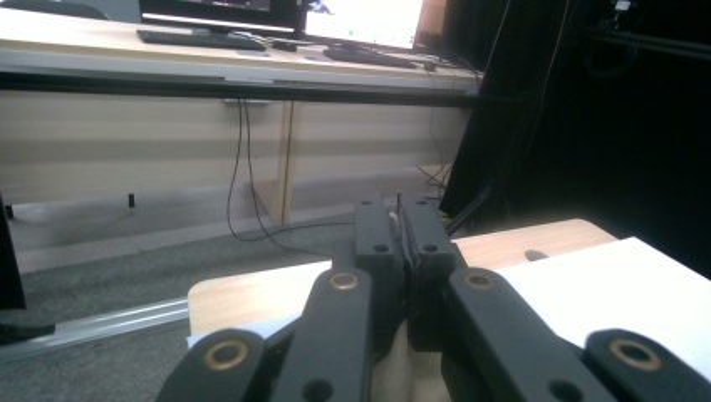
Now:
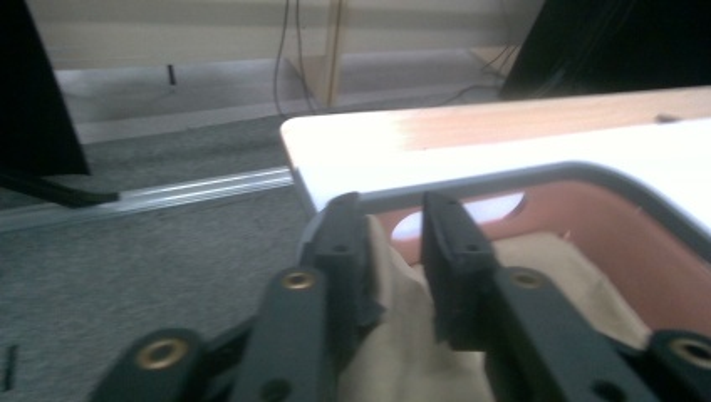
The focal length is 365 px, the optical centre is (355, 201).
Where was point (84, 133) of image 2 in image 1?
[30, 260]
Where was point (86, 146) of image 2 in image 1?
[28, 275]
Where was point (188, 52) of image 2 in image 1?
[146, 183]
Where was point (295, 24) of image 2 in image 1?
[247, 155]
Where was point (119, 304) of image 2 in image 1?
out of view
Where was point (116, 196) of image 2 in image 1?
[51, 329]
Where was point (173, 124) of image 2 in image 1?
[126, 247]
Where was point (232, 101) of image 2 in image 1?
[188, 222]
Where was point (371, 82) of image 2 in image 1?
[324, 198]
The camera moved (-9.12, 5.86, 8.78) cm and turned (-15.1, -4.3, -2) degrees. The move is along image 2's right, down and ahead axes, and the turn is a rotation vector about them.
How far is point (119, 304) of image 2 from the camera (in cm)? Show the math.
Same point in image 1: out of view, so can't triangulate
Depth by eye ~ 83.9 cm
